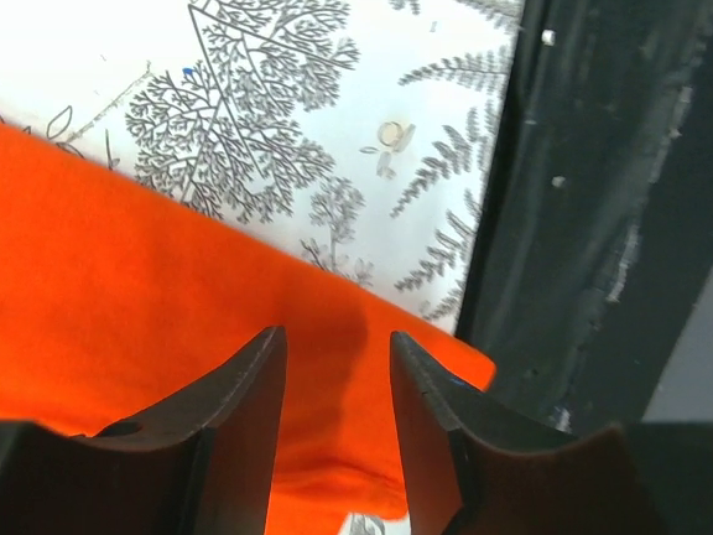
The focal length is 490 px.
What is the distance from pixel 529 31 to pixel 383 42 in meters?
0.050

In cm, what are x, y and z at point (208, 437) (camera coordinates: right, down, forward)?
(-2.1, 2.5, 6.9)

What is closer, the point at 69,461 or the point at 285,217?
the point at 69,461

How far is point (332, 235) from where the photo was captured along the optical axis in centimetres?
16.6

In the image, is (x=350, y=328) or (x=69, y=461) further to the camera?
(x=350, y=328)

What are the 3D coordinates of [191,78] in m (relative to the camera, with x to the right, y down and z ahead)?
(-0.046, -0.052, 0.134)

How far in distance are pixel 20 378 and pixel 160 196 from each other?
0.219 ft

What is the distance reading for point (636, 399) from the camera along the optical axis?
0.254m

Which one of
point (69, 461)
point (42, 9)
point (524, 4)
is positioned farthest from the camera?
point (524, 4)

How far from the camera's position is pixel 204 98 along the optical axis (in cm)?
13.7

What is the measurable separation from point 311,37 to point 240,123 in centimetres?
3.1

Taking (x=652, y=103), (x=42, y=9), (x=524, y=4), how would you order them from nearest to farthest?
(x=42, y=9), (x=524, y=4), (x=652, y=103)

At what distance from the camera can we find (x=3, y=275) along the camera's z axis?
129 millimetres

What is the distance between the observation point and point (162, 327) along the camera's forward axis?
0.485 ft

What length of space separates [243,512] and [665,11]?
199 millimetres

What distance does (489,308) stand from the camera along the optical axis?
200 millimetres

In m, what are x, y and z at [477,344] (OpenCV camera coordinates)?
(0.051, 0.033, 0.206)

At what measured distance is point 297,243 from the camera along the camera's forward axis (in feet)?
0.535

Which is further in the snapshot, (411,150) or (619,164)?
(619,164)

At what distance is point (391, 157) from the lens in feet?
0.528

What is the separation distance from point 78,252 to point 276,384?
0.068 m

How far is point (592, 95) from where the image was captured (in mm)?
174

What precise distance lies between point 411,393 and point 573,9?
0.137m
